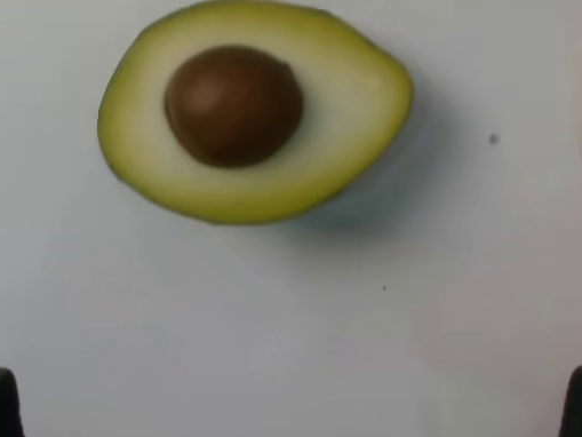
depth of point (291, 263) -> Around 0.244 m
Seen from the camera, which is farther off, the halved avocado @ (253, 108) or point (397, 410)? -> Point (397, 410)
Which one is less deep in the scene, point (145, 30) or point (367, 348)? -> Point (145, 30)
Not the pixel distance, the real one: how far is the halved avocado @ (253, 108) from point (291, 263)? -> Around 0.081 m
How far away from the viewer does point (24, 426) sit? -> Around 0.265 m
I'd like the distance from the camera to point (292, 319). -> Around 0.250 m
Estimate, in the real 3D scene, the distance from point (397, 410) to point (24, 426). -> Around 0.143 m
